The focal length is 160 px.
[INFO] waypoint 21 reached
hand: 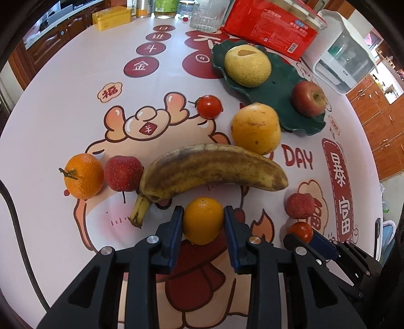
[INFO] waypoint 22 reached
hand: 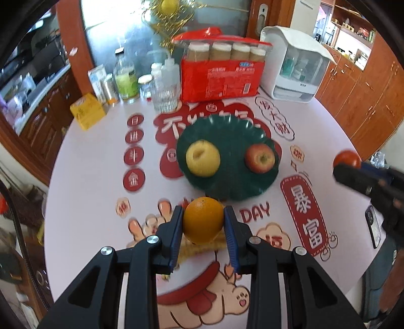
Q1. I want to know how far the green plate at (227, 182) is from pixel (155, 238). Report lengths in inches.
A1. Around 10.3 inches, point to point.

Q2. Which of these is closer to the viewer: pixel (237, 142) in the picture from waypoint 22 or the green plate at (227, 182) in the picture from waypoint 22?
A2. It looks like the green plate at (227, 182) in the picture from waypoint 22 is nearer.

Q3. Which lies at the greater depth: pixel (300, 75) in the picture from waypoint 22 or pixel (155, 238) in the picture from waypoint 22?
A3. Pixel (300, 75) in the picture from waypoint 22 lies farther out.

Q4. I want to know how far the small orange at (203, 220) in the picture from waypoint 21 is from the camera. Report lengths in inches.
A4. It's 4.1 inches away.

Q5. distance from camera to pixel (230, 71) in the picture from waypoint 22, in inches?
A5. 15.2 inches from the camera.

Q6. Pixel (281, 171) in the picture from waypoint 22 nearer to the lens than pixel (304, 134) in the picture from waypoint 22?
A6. Yep

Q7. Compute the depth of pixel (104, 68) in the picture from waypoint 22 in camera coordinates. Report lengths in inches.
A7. I'd estimate 15.8 inches.

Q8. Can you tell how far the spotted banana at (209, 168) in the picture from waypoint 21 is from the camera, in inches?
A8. That's 4.7 inches.

